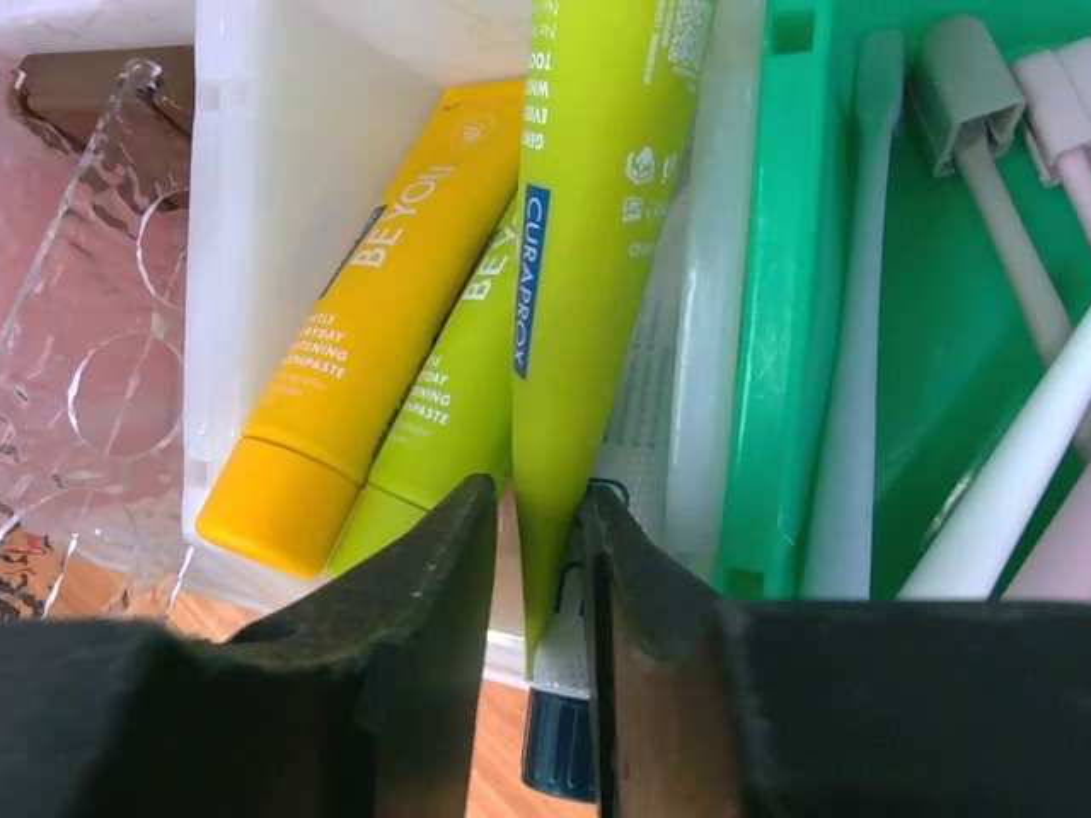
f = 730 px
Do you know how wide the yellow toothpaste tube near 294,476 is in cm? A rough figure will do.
approx. 3 cm
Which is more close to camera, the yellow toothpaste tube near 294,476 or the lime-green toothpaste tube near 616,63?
the lime-green toothpaste tube
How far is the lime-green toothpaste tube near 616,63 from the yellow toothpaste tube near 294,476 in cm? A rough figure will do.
approx. 10 cm
